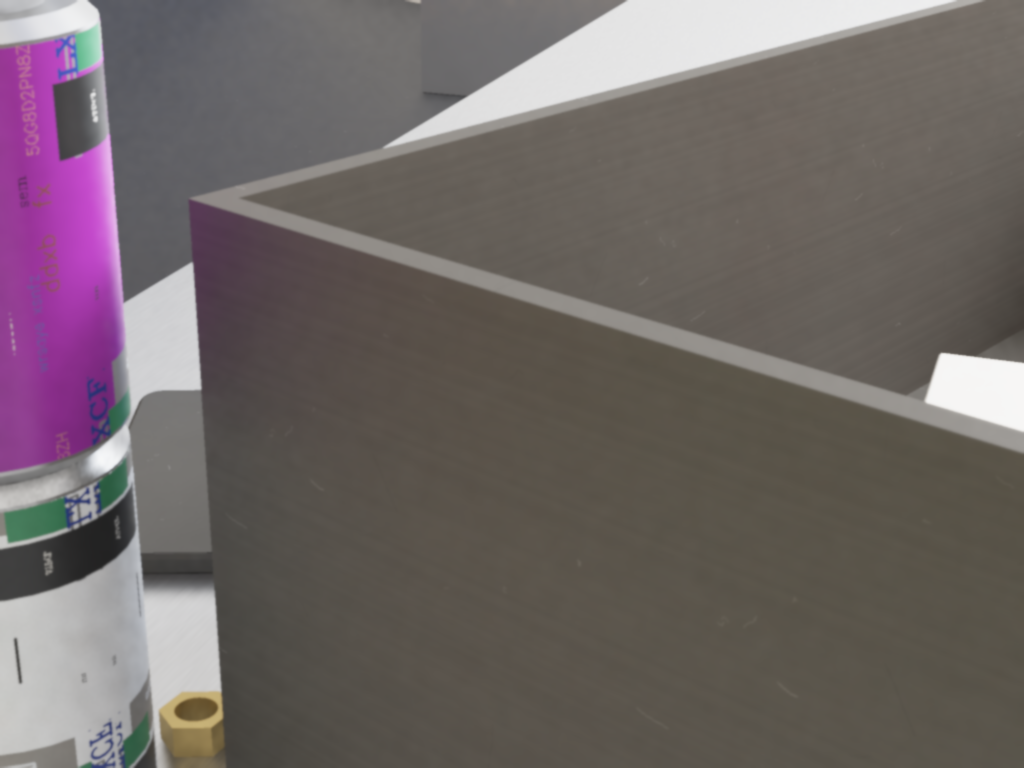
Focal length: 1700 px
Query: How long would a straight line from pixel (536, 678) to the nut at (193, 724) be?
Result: 0.146 meters
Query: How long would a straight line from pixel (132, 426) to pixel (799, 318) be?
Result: 0.271 meters
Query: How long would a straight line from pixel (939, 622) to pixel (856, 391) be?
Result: 0.045 meters
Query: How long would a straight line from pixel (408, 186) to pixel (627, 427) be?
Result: 0.149 meters
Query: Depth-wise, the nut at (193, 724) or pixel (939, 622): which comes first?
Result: pixel (939, 622)
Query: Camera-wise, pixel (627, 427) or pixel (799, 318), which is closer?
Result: pixel (627, 427)
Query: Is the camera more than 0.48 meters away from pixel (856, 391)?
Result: no
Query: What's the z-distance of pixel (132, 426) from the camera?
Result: 0.694 meters
